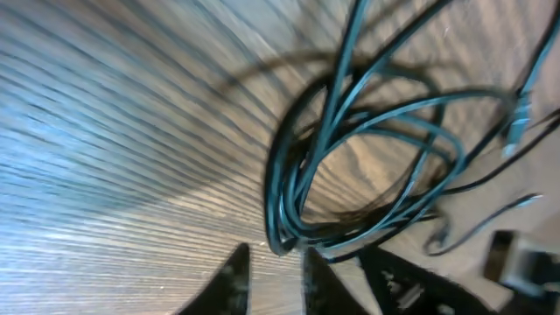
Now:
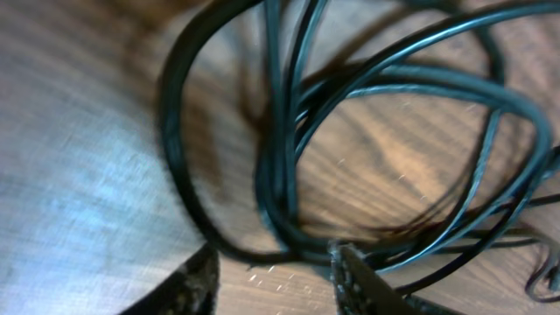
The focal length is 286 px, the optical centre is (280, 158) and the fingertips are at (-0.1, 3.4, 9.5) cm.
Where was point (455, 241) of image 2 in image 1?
[394, 221]
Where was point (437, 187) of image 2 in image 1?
[386, 183]
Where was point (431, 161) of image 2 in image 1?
[387, 166]
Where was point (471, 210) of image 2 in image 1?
[408, 198]
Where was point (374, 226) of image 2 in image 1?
[340, 211]
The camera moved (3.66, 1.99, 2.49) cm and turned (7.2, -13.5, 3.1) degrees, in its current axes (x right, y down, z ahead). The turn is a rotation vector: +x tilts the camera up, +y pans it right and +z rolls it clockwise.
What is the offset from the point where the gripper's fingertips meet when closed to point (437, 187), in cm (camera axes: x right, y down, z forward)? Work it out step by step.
Match in image 1: (386, 183)
Lens distortion: small
With the camera's turn undone = (386, 183) rotated by (-7.2, 13.5, -3.1) degrees = (477, 217)
Shift in x = 477 - 437 = 40 px
Pixels from centre = 477 - 280 = 197 px
Depth = (focal length · move right - pixels from centre · move ahead) / shift = (286 · 3.66 - 197 · 2.49) / 40 = (1046.76 - 490.53) / 40 = 556.23 / 40 = 13.9 cm
Right of the camera = (x - centre x) · depth / focal length = (437 - 280) · 13.9 / 286 = 7.6 cm
Down from the camera = (y - centre y) · depth / focal length = (187 - 158) · 13.9 / 286 = 1.4 cm
Offset = (right, down, depth) - fingertips = (7.6, 1.4, 13.9) - (-0.1, 3.4, 9.5) = (7.7, -2.0, 4.4) cm
Between the fingers? no
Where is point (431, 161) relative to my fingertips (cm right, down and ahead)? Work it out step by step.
Match in image 1: (387, 166)
Lens distortion: small
With the camera's turn undone = (387, 166) rotated by (-7.2, 13.5, -3.1) degrees = (476, 197)
Shift in x = 476 - 431 = 45 px
Pixels from centre = 476 - 280 = 196 px
Depth = (focal length · move right - pixels from centre · move ahead) / shift = (286 · 3.66 - 196 · 2.49) / 45 = (1046.76 - 488.04) / 45 = 558.72 / 45 = 12.4 cm
Right of the camera = (x - centre x) · depth / focal length = (431 - 280) · 12.4 / 286 = 6.5 cm
Down from the camera = (y - centre y) · depth / focal length = (161 - 158) · 12.4 / 286 = 0.1 cm
Offset = (right, down, depth) - fingertips = (6.5, 0.1, 12.4) - (-0.1, 3.4, 9.5) = (6.6, -3.3, 2.9) cm
Between the fingers? no
